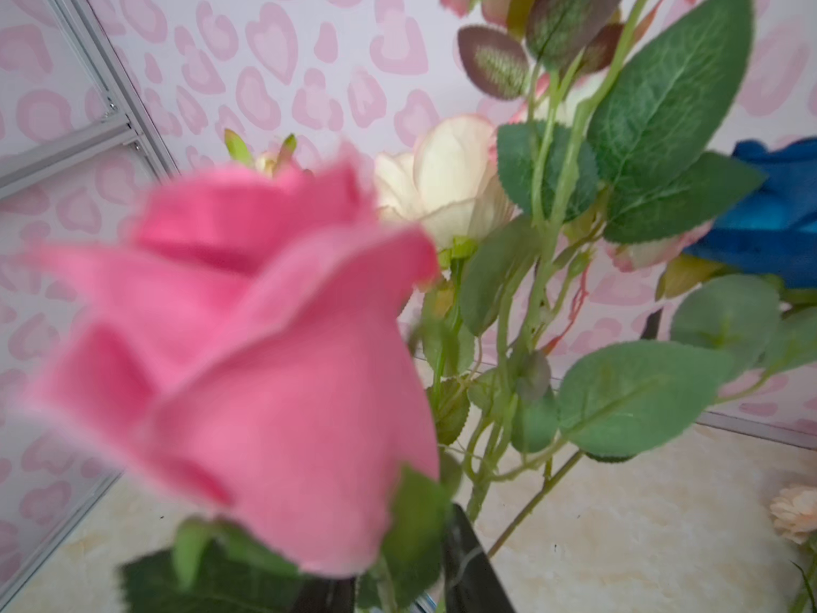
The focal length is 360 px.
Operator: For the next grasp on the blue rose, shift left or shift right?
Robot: right
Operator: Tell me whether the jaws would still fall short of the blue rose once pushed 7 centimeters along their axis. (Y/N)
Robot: N.
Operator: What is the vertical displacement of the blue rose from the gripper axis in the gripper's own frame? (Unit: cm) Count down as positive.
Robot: -6.2
